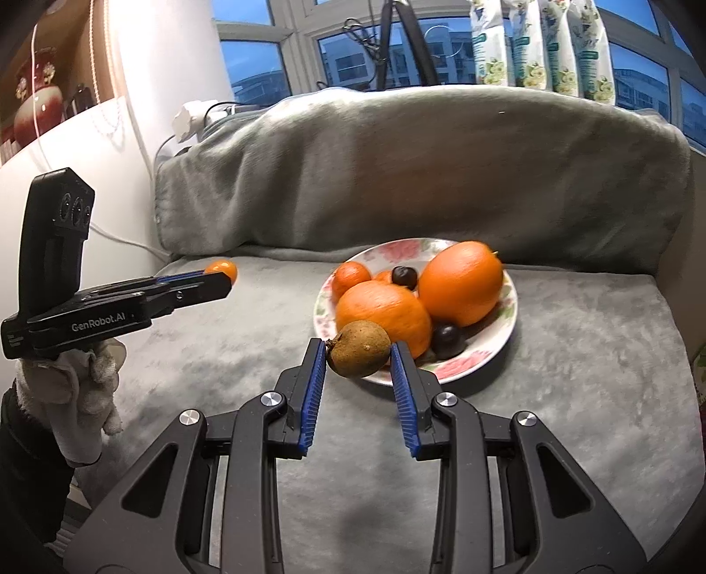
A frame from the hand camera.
The front-to-back separation from the surface at <282, 414> back to the surface at <256, 252> is thirty-three centimetres.
The distance between the lens and the surface at <196, 334> is twenty-nine centimetres.
distance from the surface at <282, 414> to the surface at <129, 330> is roughly ten centimetres
The surface at <408, 489> sits thirteen centimetres from the camera.
Measured from the camera, the surface at <129, 330> is ten centimetres away.
A string stretched from the surface at <196, 334> to the surface at <351, 193> would measure twenty-five centimetres.
